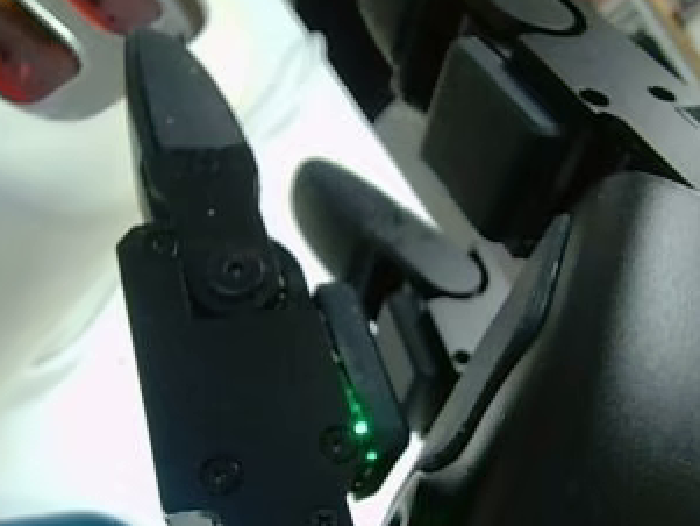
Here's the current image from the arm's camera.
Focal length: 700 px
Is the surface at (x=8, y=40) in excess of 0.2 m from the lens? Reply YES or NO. NO.
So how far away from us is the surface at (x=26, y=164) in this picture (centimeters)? 13.3
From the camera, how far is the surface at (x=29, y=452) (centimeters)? 26.9
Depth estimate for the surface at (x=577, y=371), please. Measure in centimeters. 6.0
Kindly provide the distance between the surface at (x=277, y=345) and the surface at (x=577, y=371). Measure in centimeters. 3.4
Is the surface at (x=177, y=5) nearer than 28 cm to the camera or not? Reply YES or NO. YES.
